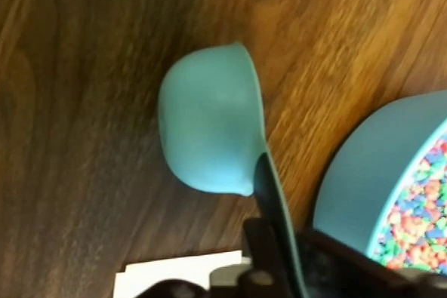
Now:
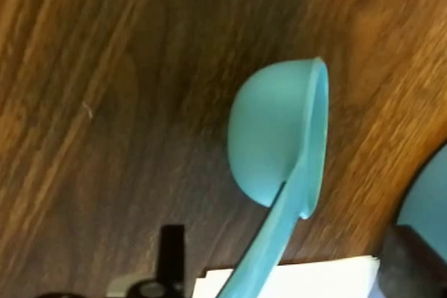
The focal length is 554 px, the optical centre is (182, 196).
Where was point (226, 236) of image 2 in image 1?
[143, 229]
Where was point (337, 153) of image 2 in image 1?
hidden
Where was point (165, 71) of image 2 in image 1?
[62, 66]
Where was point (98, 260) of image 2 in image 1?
[9, 261]
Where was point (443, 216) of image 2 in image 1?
[353, 197]
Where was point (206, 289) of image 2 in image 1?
[127, 283]
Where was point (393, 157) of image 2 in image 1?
[305, 143]
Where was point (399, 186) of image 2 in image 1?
[314, 172]
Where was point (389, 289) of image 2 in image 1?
moved
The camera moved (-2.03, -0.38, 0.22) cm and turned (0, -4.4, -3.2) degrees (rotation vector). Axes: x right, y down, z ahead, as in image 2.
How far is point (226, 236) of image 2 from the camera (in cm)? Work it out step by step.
Match in image 1: (143, 229)
Lens distortion: small
Corrected for the turn = (143, 229) rotated by (0, 4.4, 3.2) degrees = (184, 228)
Disparity in x = 184 - 226 = -42 px
Pixels from centre = 184 - 182 = 2 px
Depth = (focal length * move right - pixels from centre * move ahead) / disparity = (554 * (-2.03) - 2 * 0.22) / (-42) = (-1124.62 - 0.44) / (-42) = -1125.06 / (-42) = 26.8 cm
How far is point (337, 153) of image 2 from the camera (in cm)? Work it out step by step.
Match in image 1: hidden, so can't triangulate
Estimated depth ≈ 27.6 cm
